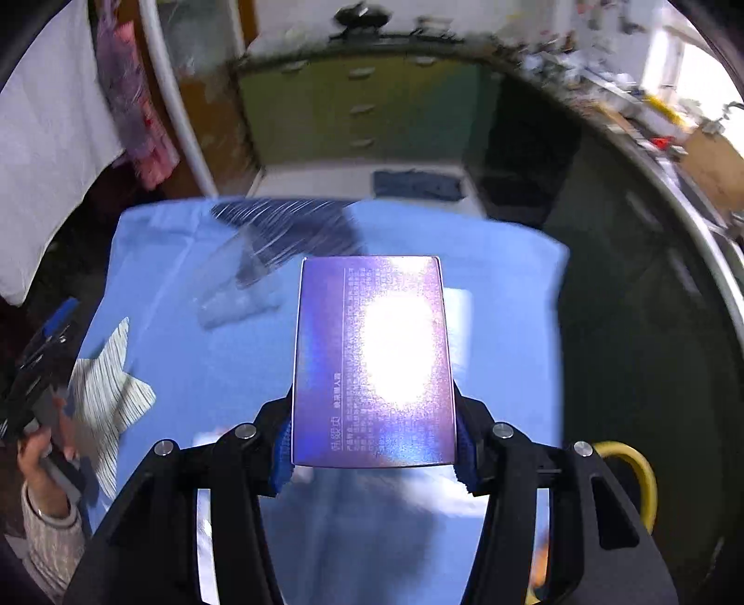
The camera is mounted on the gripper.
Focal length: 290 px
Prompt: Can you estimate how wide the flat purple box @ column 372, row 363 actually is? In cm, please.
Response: 5 cm

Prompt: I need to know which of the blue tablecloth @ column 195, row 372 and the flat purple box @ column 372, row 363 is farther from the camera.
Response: the blue tablecloth

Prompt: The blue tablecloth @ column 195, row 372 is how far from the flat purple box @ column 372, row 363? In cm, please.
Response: 22 cm

